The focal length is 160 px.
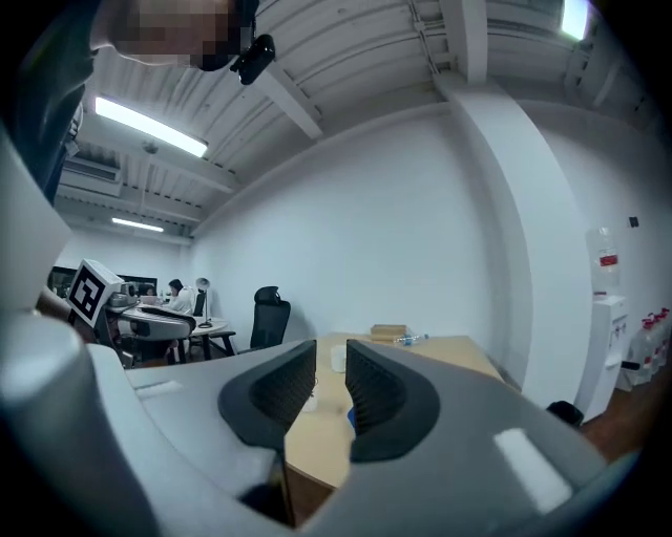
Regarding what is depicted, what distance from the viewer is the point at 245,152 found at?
1708mm

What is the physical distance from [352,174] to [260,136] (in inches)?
52.28

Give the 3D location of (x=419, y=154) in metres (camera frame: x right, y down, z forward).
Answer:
(0.674, -0.869, 1.017)

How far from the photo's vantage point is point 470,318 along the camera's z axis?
0.77 metres

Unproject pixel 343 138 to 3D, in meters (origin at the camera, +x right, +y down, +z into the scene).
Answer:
(0.093, -1.243, 1.326)

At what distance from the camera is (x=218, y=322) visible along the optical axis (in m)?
1.49

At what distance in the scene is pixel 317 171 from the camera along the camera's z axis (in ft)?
4.84

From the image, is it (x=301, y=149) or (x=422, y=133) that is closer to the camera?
(x=422, y=133)

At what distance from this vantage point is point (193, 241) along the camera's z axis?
332.1cm

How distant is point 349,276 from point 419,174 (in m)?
0.96

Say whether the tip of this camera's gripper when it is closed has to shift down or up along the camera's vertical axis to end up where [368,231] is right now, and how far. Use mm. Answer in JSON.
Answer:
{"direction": "up", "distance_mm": 303}

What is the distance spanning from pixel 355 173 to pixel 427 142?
67.2 centimetres

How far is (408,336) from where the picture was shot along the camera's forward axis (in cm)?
82.9

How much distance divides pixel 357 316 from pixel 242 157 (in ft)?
8.11

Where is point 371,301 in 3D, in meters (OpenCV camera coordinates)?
(0.267, 0.274, 1.114)

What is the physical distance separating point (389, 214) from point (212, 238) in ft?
10.28

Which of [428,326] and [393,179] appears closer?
[428,326]

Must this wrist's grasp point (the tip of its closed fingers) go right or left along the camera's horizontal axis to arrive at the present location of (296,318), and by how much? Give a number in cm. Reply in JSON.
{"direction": "left", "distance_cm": 34.9}

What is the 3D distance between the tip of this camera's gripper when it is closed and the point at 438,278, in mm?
1054

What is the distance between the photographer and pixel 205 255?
272.9 centimetres

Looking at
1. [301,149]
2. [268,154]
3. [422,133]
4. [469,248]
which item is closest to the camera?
[469,248]

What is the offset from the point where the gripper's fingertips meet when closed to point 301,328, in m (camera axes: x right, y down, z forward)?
(-0.294, 0.548, 1.276)

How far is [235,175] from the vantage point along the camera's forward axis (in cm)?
206.7

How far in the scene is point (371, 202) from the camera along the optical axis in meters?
1.18

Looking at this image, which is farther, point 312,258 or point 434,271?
point 312,258

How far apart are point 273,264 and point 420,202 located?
1.48m

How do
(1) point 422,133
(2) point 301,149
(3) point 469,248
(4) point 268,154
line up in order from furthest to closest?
(4) point 268,154 → (2) point 301,149 → (1) point 422,133 → (3) point 469,248
